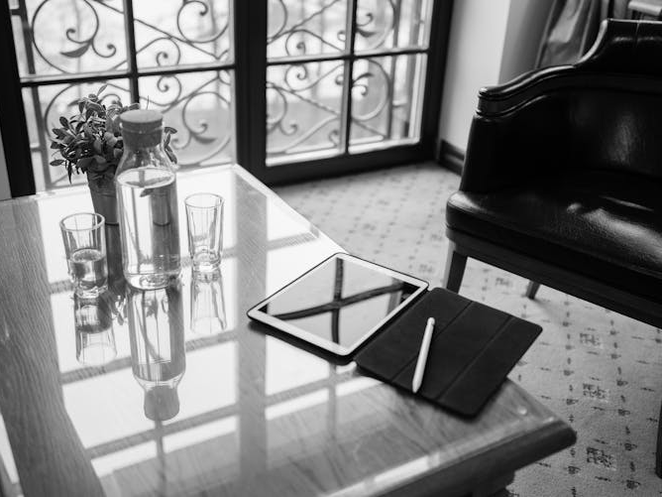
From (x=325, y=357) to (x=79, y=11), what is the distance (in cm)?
176

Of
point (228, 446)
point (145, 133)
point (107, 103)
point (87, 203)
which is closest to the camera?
point (228, 446)

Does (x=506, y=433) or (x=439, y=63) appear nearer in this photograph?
(x=506, y=433)

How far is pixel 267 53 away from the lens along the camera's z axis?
2620 millimetres

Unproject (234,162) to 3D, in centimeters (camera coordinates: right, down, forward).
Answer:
(-37, -33, 274)

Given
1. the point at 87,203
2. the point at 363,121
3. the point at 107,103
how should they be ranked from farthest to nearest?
the point at 363,121 → the point at 107,103 → the point at 87,203

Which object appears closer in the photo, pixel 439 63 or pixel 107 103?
pixel 107 103

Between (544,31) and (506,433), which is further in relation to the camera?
(544,31)

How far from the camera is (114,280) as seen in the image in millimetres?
1190

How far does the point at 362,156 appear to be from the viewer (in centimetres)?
305

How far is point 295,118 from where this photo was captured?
285 cm

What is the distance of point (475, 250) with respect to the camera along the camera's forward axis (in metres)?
1.74

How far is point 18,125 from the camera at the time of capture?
230 cm

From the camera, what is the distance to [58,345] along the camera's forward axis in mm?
1025

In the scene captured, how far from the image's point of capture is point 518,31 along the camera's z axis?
2784 mm

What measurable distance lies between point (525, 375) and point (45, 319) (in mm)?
1202

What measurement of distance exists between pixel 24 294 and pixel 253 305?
366mm

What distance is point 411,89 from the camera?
121 inches

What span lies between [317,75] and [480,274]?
1048 millimetres

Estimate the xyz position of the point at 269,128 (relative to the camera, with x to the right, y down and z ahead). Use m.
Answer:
(-0.24, -0.47, 2.80)

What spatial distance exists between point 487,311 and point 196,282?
0.47 m

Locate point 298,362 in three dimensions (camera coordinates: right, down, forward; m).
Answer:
(-0.05, 0.16, 1.00)

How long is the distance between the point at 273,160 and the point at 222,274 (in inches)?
65.9
